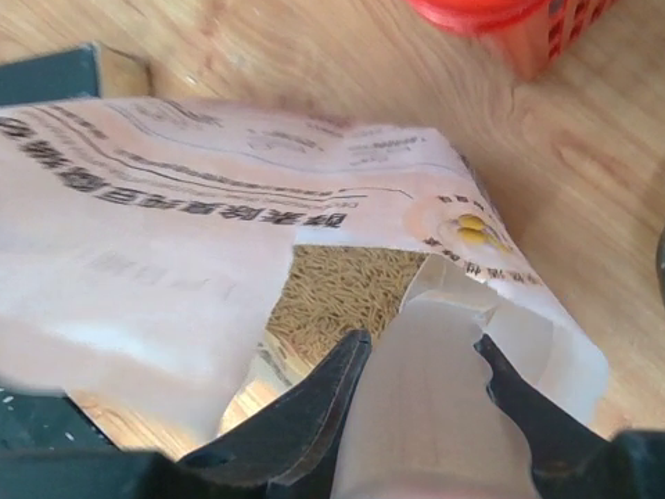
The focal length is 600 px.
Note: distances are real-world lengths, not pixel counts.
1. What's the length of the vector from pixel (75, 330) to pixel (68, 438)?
It's about 38.4 cm.
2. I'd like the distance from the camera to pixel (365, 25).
Its depth is about 37.9 cm.
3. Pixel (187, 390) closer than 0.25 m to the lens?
yes
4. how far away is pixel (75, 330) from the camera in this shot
Depth: 12.8 cm.
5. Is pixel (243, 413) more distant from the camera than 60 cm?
no
